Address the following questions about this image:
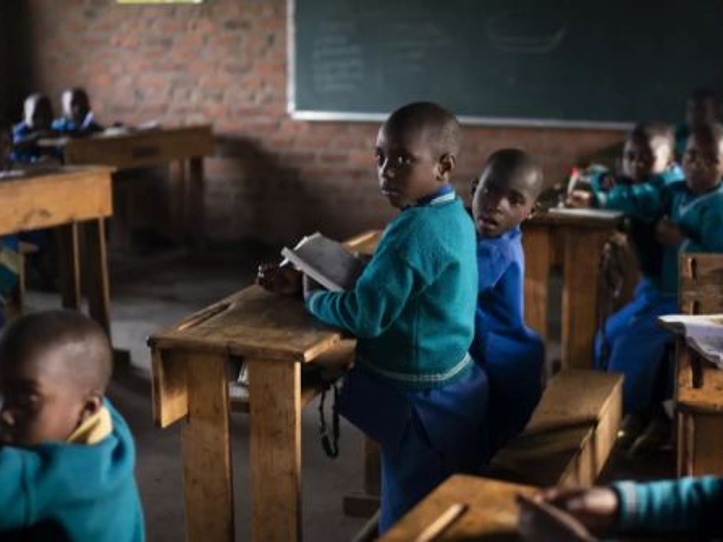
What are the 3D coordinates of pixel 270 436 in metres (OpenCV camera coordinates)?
(-0.21, 0.38, 2.92)

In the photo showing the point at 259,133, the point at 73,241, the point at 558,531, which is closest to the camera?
the point at 558,531

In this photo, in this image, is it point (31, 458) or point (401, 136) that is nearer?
point (31, 458)

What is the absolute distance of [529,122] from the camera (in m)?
7.68

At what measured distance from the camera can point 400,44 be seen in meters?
7.89

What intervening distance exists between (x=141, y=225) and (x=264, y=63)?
1447 millimetres

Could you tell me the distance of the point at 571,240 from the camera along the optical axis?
15.6 ft

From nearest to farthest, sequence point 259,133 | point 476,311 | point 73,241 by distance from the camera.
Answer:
point 476,311
point 73,241
point 259,133

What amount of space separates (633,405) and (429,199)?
6.10ft

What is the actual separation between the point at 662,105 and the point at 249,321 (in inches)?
194

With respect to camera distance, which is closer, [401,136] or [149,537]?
[401,136]

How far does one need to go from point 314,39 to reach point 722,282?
5.18 metres

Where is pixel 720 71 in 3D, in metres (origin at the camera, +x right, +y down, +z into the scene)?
(2.00, -1.11, 7.19)

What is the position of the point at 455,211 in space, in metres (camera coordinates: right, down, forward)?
(0.21, -0.14, 2.90)

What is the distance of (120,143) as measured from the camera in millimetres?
7436

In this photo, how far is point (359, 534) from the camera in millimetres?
3400

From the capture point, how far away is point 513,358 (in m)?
3.41

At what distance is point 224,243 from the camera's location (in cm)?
871

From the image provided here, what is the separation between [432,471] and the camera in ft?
9.89

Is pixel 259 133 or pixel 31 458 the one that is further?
pixel 259 133

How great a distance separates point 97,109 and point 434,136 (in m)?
6.46

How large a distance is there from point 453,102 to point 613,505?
6343 millimetres

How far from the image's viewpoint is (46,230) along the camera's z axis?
7.34 m
